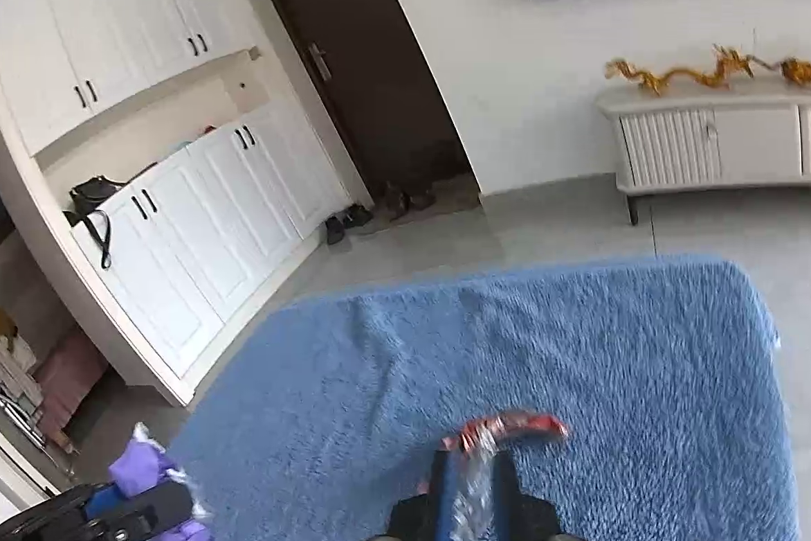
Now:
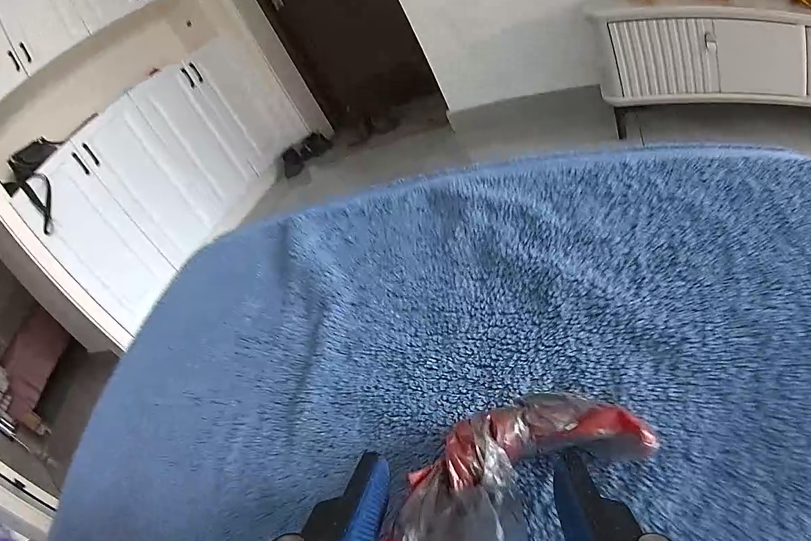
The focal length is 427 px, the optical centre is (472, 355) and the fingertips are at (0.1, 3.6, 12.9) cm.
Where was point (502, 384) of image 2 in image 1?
[495, 408]
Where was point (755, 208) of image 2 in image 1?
[664, 305]
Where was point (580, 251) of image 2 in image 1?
[547, 334]
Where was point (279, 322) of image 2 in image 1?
[357, 370]
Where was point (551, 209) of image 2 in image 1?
[535, 306]
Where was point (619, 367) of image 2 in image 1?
[558, 399]
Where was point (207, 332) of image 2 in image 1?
[297, 372]
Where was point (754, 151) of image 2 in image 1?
[678, 262]
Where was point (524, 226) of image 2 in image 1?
[517, 317]
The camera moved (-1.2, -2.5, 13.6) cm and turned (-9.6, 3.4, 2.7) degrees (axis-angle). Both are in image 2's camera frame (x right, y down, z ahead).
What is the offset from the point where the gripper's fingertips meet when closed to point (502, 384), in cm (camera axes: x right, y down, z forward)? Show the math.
In image 1: (495, 408)
Lens distortion: small
Without the rotation = (495, 408) rotated by (9.6, -3.4, -2.7) degrees = (470, 336)
Disparity in y = 336 - 384 = -48 px
Pixels from centre = 336 - 355 = -19 px
Depth = (focal length · move down - pixels from centre · move ahead) / disparity = (427 · (-2.5) - (-19) · 13.6) / (-48) = (-1067.5 - (-258.4)) / (-48) = -809.1 / (-48) = 16.9 cm
Right of the camera = (x - centre x) · depth / focal length = (502 - 472) · 16.9 / 427 = 1.2 cm
Down from the camera = (y - centre y) · depth / focal length = (384 - 355) · 16.9 / 427 = 1.1 cm
From the fingertips = (right, down, depth) - fingertips = (1.2, 1.1, 16.9) - (0.1, 3.6, 12.9) = (1.1, -2.5, 4.0) cm
Between the fingers? no
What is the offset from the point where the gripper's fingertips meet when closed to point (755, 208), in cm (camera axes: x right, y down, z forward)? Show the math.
In image 1: (664, 305)
Lens distortion: too large to triangulate
Estimated depth ≈ 16.7 cm
Right of the camera ≈ 14.0 cm
Down from the camera ≈ -7.3 cm
From the fingertips = (right, down, depth) - fingertips = (14.0, -7.3, 16.7) - (0.1, 3.6, 12.9) = (13.9, -10.9, 3.8) cm
Between the fingers? no
